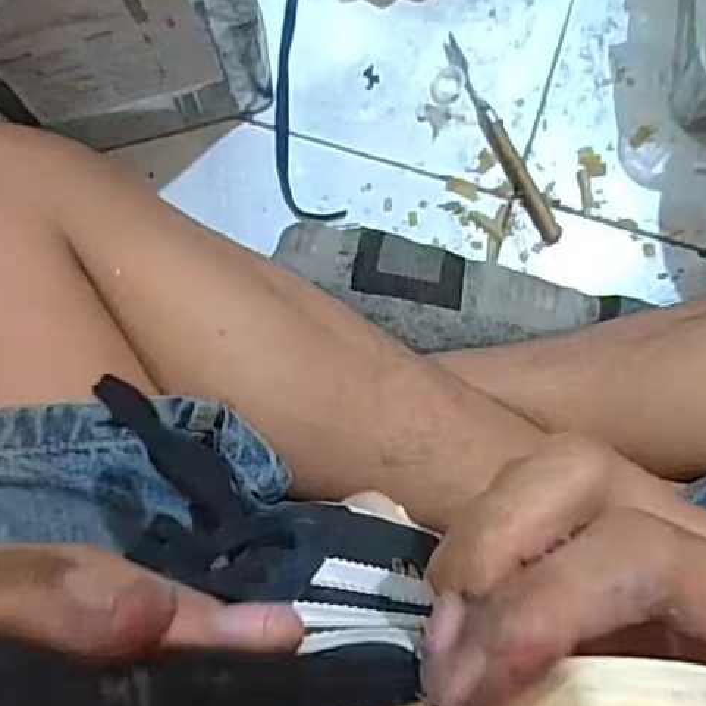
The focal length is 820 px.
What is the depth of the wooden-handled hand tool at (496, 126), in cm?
54.6
